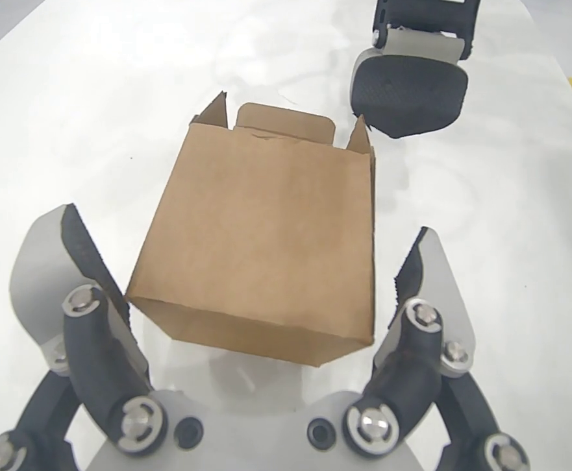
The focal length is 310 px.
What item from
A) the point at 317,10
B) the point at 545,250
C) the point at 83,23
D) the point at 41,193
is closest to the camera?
the point at 41,193

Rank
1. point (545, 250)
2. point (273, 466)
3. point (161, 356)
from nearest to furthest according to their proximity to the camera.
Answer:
point (273, 466)
point (161, 356)
point (545, 250)

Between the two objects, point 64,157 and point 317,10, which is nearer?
point 64,157

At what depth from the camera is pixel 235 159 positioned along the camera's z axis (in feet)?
0.38

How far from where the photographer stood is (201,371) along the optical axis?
16.2 centimetres

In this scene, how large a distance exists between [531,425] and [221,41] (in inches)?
14.73

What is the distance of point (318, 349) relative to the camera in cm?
12.5

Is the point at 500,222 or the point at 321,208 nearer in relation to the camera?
the point at 321,208

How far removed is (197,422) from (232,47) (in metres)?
0.32

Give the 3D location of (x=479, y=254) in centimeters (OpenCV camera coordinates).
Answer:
(13.1, 1.3, 21.9)

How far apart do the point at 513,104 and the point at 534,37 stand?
163 millimetres

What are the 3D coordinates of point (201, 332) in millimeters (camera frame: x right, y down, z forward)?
(-36, 41, 132)

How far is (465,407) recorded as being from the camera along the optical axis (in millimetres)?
78

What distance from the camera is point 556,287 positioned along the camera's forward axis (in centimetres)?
21.5

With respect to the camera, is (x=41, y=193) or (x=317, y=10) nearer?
(x=41, y=193)

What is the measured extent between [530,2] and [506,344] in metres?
2.47

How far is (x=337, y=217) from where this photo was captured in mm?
112

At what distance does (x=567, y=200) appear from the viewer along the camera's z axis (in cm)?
25.3

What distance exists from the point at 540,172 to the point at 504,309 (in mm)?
138

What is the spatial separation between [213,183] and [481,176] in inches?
9.12

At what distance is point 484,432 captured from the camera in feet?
0.24

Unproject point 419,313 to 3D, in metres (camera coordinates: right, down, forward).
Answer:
(0.035, 0.021, 0.086)

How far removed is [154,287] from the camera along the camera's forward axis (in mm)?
97
